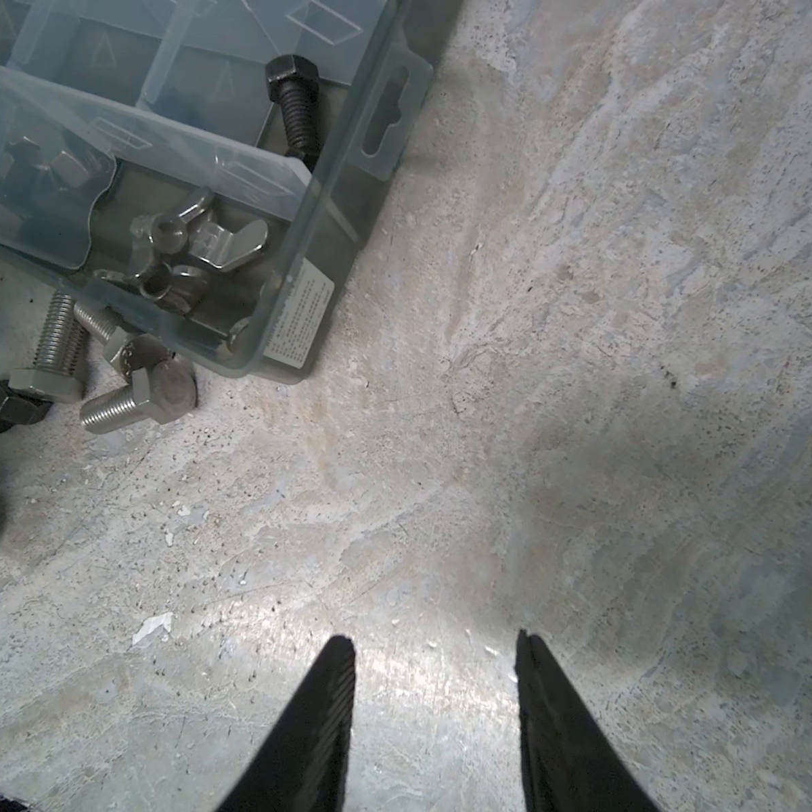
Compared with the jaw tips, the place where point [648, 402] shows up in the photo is higher.
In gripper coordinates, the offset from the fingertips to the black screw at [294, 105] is 55 millimetres to the left, 105 millimetres up and 167 millimetres forward.
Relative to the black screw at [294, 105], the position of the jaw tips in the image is lower.
